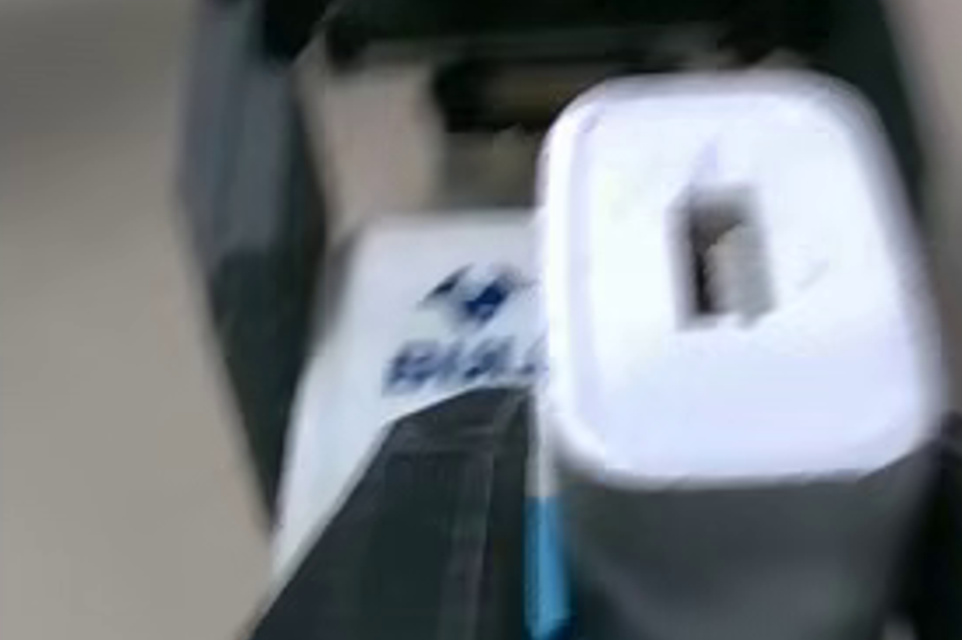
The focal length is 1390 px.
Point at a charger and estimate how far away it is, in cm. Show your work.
Pixel: (739, 333)
Edge pixels: (550, 466), (928, 466)
Apparent size = 928 - 550 = 378 px
True size ~ 2.3 cm
Depth = focal length * true size / apparent size = 1390 * 2.3 / 378 = 8.5 cm
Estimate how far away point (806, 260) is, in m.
0.094
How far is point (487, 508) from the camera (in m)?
0.079
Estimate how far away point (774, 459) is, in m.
0.082
